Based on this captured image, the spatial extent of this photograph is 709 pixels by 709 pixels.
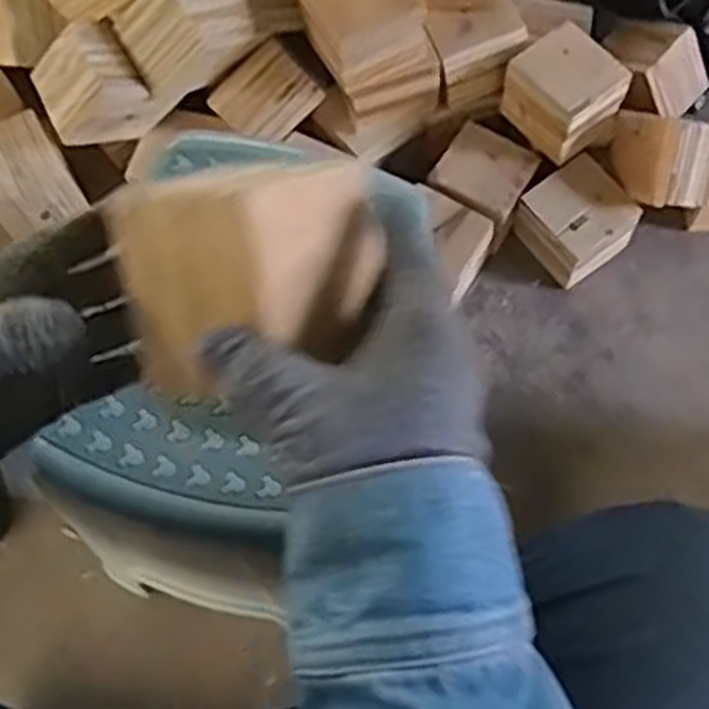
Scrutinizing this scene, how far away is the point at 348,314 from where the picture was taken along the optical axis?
1.422 ft

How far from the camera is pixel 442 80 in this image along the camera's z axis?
0.958 metres

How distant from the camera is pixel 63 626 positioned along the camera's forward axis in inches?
34.87

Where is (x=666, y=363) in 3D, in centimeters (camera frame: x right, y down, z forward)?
(33.2, 1.0, 95.4)

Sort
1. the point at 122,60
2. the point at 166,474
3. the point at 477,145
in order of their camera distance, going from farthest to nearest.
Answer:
the point at 477,145 → the point at 122,60 → the point at 166,474

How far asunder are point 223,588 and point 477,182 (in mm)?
518

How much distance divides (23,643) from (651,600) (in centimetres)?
66.3

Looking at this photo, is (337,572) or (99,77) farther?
(99,77)

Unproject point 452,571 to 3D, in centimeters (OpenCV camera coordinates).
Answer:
(3.6, 7.9, 33.4)

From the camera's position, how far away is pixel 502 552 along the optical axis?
0.363 metres

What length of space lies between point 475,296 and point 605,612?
61.5 centimetres

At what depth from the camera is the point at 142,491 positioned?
620mm

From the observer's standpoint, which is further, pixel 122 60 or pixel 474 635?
pixel 122 60

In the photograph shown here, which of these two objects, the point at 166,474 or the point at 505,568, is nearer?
the point at 505,568

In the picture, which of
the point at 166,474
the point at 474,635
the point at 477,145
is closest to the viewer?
the point at 474,635

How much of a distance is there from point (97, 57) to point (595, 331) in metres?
0.564

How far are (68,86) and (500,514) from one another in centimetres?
72.4

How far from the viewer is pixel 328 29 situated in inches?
34.70

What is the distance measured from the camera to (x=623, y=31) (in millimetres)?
1029

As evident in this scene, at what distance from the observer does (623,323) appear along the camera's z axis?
3.195 feet

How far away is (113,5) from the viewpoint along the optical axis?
89.0cm

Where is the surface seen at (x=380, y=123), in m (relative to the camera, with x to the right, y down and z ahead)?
(0.030, -0.249, 1.002)

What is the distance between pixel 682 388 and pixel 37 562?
65.7 centimetres
